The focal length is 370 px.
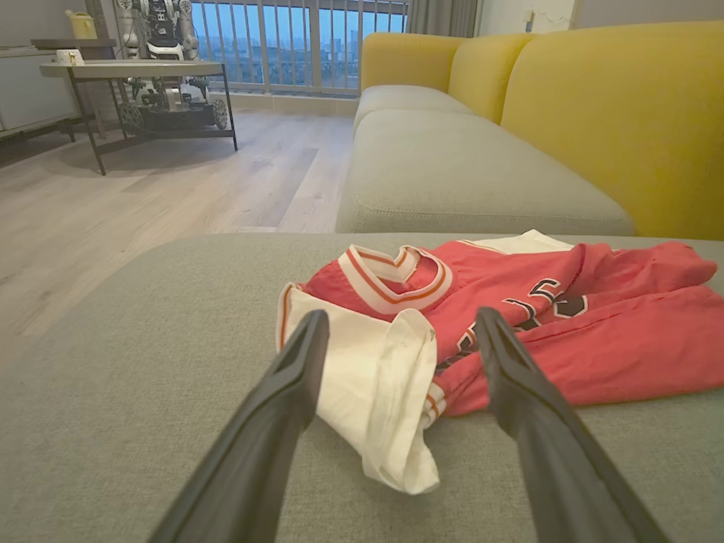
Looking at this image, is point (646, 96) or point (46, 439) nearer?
point (46, 439)

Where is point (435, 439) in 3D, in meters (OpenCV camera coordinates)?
(0.043, 0.100, 0.219)

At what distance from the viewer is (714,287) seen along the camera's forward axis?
34.9 centimetres

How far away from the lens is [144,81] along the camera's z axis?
2271 mm

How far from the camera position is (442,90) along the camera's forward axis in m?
2.287

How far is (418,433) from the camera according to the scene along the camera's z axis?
0.196 m

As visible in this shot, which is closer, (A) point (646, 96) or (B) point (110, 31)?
(A) point (646, 96)

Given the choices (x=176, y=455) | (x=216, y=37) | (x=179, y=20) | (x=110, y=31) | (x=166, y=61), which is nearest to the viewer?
(x=176, y=455)

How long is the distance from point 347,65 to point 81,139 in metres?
1.991

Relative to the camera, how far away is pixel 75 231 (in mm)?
1286

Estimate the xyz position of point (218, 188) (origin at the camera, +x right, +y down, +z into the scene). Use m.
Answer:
(-0.596, -0.350, 1.610)

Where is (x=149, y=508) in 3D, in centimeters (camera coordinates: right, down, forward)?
(-10.8, 12.1, 19.8)

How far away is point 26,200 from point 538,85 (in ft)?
6.257

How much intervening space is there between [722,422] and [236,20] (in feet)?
12.229

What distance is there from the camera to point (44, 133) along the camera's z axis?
2.326m

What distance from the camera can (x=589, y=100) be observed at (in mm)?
818

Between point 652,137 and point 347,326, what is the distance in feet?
2.356

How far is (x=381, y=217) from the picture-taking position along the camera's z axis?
67.3cm

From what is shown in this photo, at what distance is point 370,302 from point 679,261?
1.007 ft

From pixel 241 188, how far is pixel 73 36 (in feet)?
5.862

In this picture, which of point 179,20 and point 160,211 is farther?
point 179,20

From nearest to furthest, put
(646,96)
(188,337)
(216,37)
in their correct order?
(188,337) → (646,96) → (216,37)

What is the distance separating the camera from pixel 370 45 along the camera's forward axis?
7.491ft
